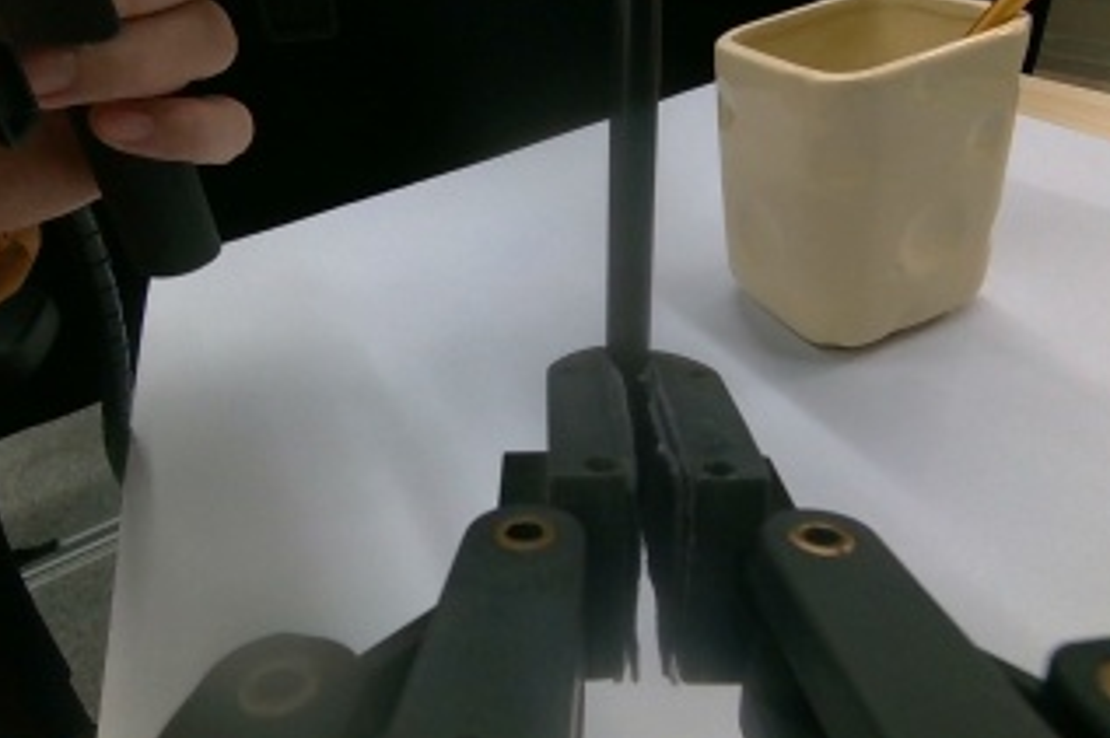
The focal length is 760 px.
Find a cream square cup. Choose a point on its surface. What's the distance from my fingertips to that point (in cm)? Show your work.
Where the fingertips would meet: at (619, 413), depth: about 11.2 cm
Cream square cup: at (866, 99), depth: about 23.1 cm
Ahead = object depth - fingertip depth = 23.1 - 11.2 = 11.9 cm
Right of the fingertips: about 8.5 cm
Down from the fingertips: about -8.9 cm
Distance = sqrt(ahead^2 + right^2 + down^2) = sqrt(11.9^2 + 8.5^2 + (-8.9)^2) = 17.1 cm
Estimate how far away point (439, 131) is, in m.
0.861
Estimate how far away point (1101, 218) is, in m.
0.332
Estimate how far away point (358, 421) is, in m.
0.322
